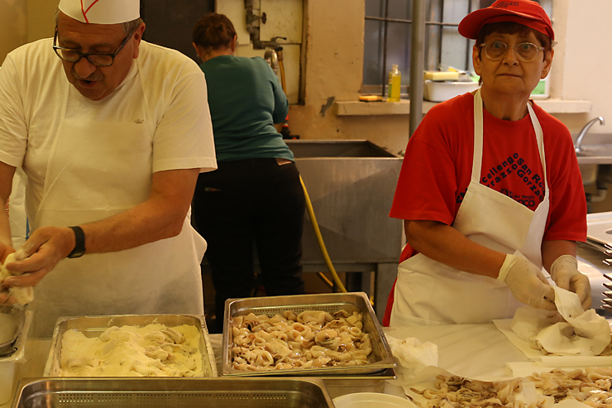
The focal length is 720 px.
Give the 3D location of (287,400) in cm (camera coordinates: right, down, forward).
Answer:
(-4, 42, 153)

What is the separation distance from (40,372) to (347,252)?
8.78ft

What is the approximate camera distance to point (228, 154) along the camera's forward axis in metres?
3.83

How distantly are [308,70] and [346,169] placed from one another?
4.78 feet

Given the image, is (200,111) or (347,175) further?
(347,175)

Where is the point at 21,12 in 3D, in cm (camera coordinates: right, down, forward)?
(-196, -133, 487)

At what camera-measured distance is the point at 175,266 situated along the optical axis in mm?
2255

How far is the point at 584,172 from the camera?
5.18m

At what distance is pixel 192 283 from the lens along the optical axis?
2.30m

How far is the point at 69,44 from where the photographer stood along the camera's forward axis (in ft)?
6.26

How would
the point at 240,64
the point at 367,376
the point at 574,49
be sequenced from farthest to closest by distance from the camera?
the point at 574,49 → the point at 240,64 → the point at 367,376

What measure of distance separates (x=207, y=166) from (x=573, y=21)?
4.44 m

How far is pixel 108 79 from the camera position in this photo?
1.98 meters

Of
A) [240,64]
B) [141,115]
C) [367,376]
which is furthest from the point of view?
[240,64]

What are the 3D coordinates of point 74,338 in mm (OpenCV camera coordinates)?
(-583, 338, 1779)

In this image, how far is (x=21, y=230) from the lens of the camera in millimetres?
3221

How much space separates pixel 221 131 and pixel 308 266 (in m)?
1.01

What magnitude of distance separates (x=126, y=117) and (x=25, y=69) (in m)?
0.33

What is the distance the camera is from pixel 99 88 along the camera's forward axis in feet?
6.52

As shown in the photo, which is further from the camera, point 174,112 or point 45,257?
point 174,112

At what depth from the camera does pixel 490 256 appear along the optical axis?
2171 millimetres

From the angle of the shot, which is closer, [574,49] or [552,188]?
[552,188]

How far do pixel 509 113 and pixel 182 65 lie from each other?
1032 millimetres
